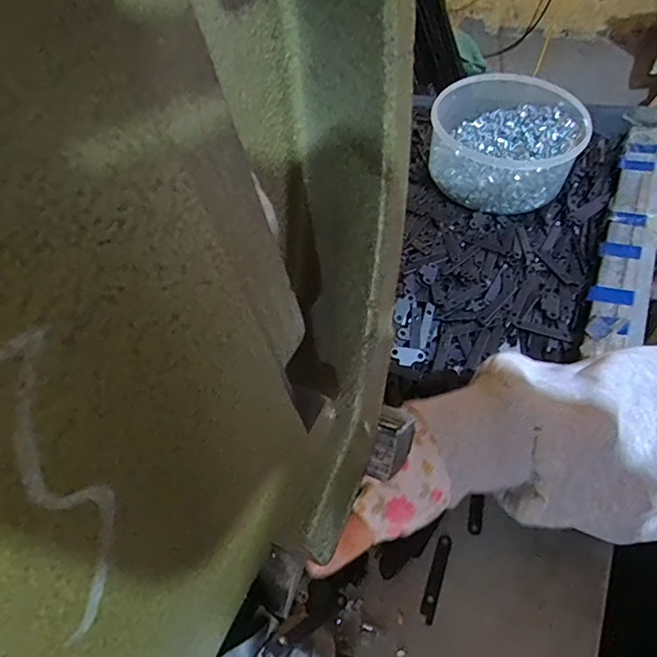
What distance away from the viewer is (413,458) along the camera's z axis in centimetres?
26.8

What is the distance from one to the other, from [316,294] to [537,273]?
359 mm

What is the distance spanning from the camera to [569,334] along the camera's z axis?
41.0 centimetres

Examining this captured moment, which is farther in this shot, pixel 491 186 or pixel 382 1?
pixel 491 186

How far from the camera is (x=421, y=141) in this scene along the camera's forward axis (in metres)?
0.590

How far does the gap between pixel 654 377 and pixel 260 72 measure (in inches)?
11.32

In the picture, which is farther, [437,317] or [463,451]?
[437,317]

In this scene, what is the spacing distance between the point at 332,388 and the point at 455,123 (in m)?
0.506

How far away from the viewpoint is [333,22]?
0.398 feet

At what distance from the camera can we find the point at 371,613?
315 millimetres

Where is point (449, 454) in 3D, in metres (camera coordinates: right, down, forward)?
(0.064, 0.067, 0.266)

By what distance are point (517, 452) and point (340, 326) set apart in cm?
16.4

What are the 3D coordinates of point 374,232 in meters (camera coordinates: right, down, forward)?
(0.013, -0.027, 0.142)

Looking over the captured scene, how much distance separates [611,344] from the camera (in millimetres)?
384

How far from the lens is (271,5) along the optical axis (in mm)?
119

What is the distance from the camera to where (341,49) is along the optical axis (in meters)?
0.124

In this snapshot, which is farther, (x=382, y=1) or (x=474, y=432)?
(x=474, y=432)

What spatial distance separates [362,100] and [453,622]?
12.01 inches

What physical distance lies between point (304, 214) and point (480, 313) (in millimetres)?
314

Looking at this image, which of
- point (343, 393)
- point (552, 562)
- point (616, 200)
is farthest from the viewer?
point (616, 200)

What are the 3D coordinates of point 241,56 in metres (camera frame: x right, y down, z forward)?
(-0.020, -0.062, 0.115)

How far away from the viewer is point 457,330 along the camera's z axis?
42.6 centimetres

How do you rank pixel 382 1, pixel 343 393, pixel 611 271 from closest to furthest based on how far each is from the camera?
1. pixel 382 1
2. pixel 343 393
3. pixel 611 271
